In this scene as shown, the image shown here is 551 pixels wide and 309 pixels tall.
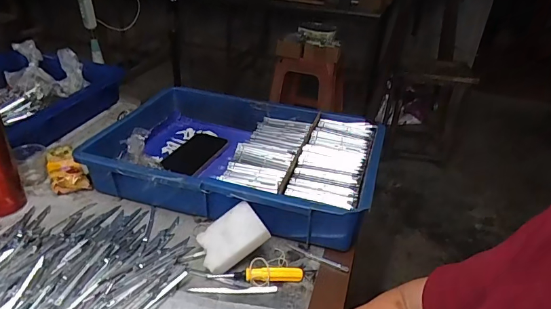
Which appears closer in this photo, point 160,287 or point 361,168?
point 160,287

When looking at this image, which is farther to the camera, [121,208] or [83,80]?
[83,80]

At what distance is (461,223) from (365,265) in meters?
0.473

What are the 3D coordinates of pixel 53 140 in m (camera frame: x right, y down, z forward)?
(-0.401, -0.025, 0.725)

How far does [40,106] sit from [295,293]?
1.815 feet

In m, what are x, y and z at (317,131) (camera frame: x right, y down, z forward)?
(0.068, -0.037, 0.652)

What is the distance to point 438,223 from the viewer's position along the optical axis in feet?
4.826

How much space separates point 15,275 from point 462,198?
1.549 metres

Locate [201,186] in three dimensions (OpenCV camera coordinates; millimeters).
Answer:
(-97, 42, 526)

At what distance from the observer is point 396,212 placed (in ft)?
4.900

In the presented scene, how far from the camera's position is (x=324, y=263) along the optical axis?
51.0cm

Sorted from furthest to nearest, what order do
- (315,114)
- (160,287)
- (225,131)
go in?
(225,131) → (315,114) → (160,287)

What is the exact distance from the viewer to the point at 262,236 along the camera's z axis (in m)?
0.491

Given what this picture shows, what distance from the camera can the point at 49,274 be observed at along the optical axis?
448mm

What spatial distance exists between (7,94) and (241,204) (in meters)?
0.469

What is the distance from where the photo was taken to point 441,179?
1.706m

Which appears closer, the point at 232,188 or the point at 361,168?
the point at 232,188

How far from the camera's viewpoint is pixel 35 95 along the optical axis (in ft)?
2.321

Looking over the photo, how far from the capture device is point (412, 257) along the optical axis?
1311 mm

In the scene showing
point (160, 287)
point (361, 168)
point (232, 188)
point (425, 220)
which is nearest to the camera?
point (160, 287)

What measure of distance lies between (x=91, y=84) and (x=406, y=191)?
48.69 inches

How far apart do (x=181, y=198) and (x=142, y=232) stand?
6.8cm

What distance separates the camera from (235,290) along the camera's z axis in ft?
1.551
